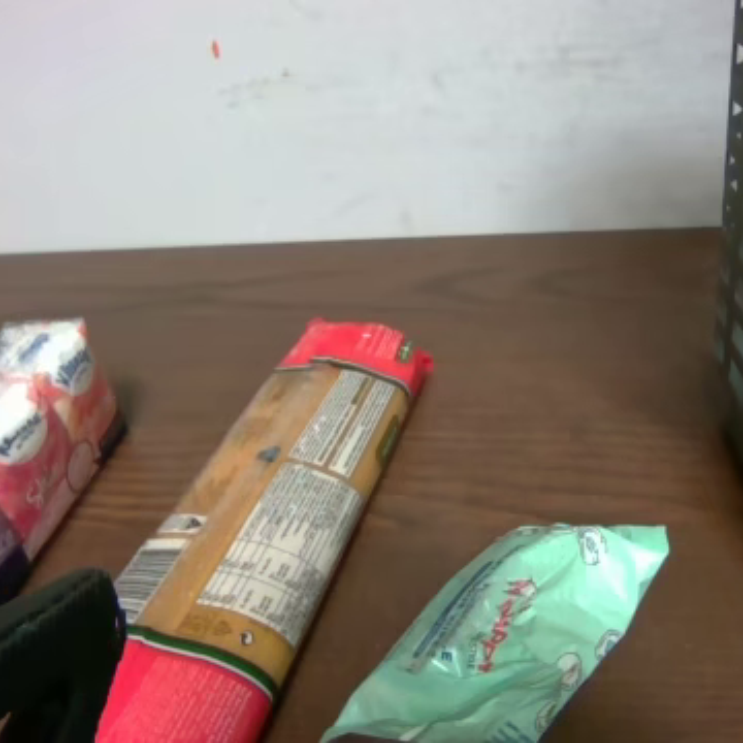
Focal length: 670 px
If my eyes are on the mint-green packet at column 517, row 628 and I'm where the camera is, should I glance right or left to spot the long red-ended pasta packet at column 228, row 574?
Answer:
left
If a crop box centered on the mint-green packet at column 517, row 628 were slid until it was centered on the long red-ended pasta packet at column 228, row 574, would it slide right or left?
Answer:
left
